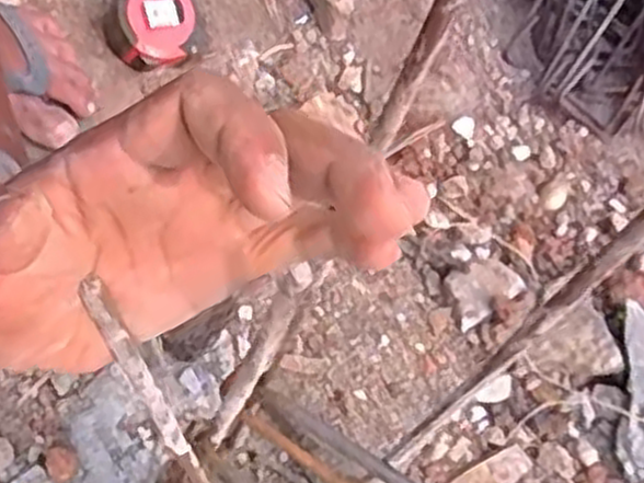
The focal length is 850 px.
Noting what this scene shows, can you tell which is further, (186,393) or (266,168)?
(186,393)

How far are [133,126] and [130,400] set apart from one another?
41.8 centimetres

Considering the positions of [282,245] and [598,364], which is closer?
[282,245]

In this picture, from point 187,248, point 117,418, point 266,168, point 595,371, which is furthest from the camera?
point 595,371

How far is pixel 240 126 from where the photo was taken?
0.217 meters

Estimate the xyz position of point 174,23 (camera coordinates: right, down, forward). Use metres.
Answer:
(-0.119, -0.176, 0.675)

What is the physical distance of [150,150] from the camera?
237mm

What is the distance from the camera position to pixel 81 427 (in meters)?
0.604

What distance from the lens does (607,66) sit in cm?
80.3

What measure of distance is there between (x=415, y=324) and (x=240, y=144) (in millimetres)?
499

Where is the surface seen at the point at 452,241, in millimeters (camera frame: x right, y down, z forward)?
(104, -1, 727)

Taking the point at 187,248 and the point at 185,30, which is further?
the point at 185,30

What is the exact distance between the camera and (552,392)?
68.6cm

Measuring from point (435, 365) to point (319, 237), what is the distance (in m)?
0.421

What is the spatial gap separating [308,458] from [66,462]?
0.174 meters

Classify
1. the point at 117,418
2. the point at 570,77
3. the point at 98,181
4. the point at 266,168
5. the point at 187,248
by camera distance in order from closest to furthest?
the point at 266,168
the point at 98,181
the point at 187,248
the point at 117,418
the point at 570,77

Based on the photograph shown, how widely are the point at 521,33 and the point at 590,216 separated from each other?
0.177 metres

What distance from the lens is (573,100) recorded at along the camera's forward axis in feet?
2.556

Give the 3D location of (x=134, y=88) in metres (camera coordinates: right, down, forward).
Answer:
(-0.157, -0.128, 0.694)

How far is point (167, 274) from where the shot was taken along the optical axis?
0.289 m

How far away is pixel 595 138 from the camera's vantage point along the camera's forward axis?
30.84 inches

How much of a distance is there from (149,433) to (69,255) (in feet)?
1.249

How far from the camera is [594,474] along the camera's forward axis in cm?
67.2
